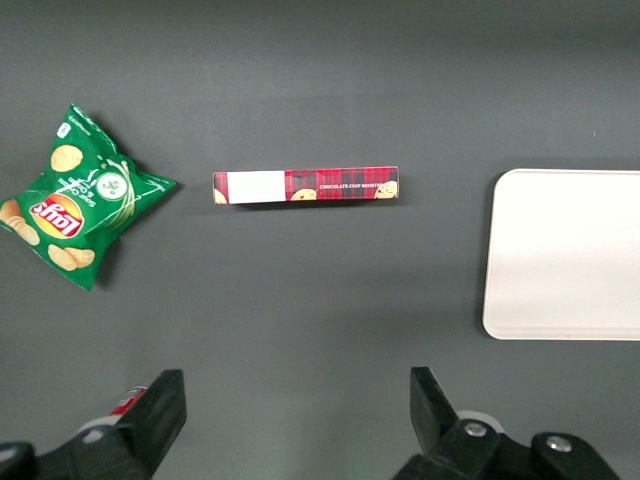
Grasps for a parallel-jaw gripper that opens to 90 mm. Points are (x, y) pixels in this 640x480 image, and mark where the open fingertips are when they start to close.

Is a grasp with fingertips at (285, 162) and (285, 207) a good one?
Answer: Yes

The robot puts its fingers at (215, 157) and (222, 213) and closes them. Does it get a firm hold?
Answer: No

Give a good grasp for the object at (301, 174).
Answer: [[305, 163], [307, 206]]

